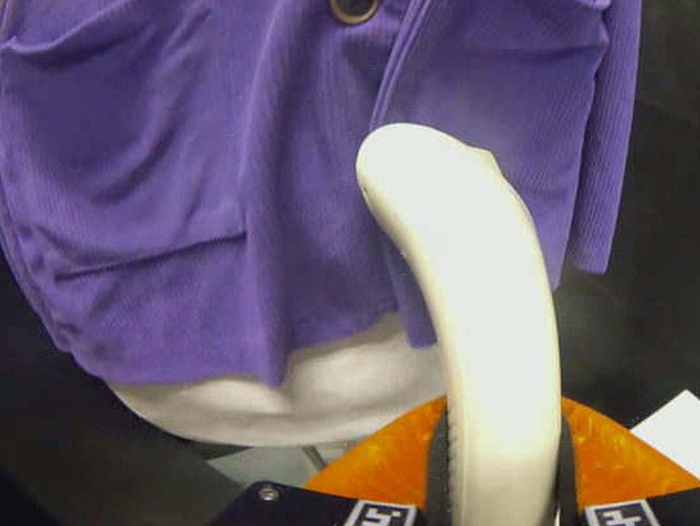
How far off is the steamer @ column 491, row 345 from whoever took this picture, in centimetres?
About 10.5 cm.
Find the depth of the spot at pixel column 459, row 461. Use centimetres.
About 10.3 cm from the camera.
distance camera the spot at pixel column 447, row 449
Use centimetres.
10.8 cm.
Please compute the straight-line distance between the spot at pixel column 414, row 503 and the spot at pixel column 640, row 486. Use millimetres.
Approximately 52 mm.
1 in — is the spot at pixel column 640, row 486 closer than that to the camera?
No.
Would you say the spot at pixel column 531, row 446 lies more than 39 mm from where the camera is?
Yes.
